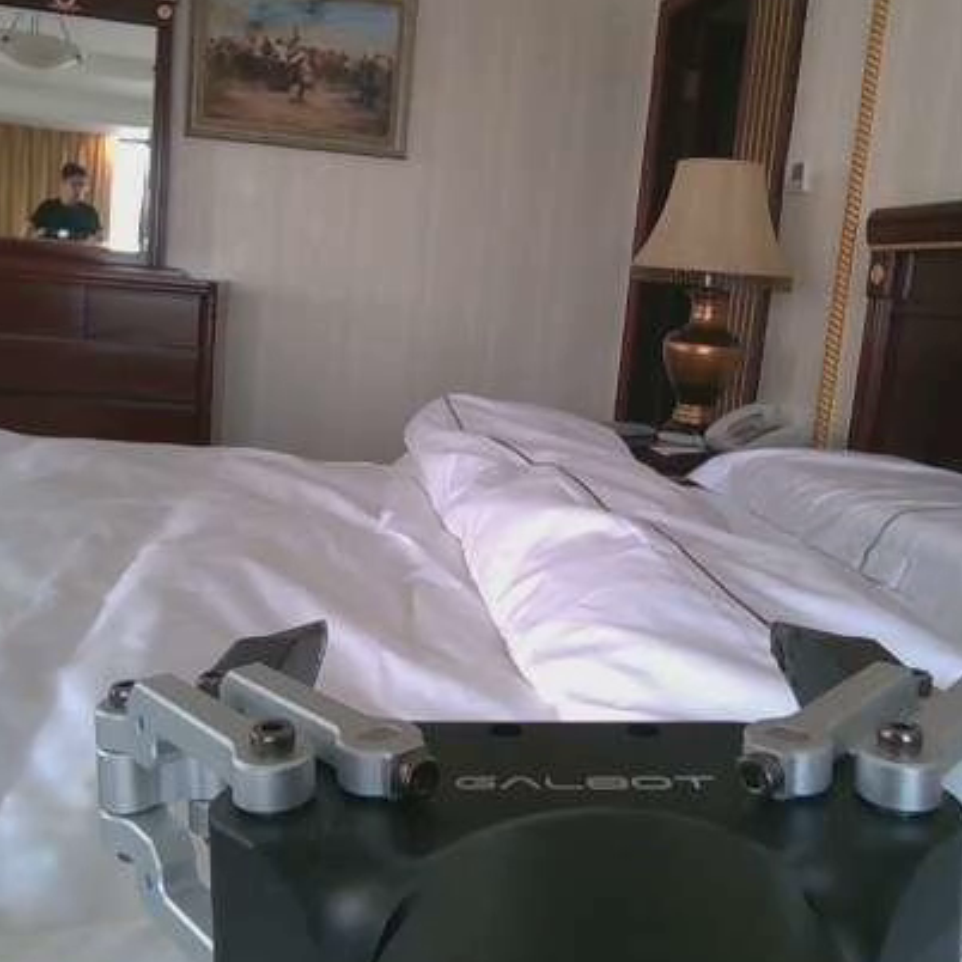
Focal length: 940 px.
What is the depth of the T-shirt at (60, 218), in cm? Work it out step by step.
Actual size ≈ 22.5 cm
Edge pixels: (32, 218), (99, 218)
Size in the image = 99 - 32 = 67 px
Depth = focal length * actual size / size in the image = 940 * 22.5 / 67 = 315.7 cm
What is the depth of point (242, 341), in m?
3.514
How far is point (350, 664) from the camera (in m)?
0.783
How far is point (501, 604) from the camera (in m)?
0.894
